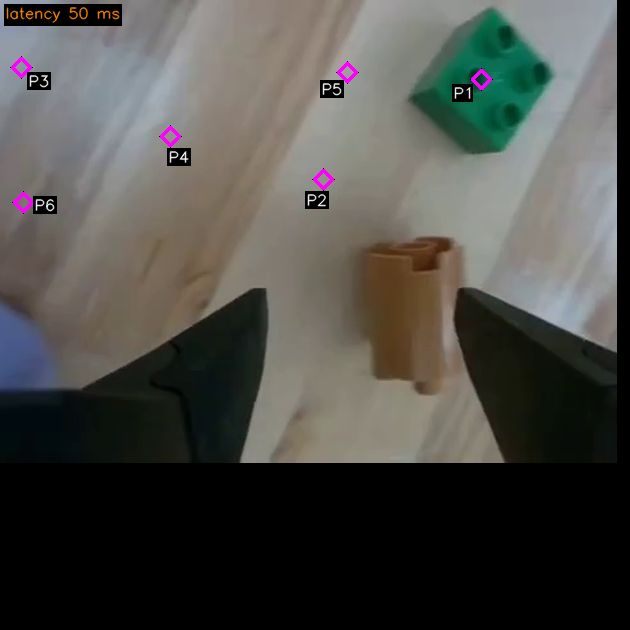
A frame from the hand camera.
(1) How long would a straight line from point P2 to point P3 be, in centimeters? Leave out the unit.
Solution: 9.1
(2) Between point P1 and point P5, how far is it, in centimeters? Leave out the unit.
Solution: 4.2
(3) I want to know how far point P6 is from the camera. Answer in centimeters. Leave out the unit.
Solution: 12.2
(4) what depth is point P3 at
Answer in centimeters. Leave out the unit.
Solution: 11.7
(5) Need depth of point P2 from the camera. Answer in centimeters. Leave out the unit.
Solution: 13.9
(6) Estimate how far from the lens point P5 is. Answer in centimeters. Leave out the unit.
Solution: 13.6
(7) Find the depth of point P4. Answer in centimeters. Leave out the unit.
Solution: 12.7
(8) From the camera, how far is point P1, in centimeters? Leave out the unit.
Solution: 12.4
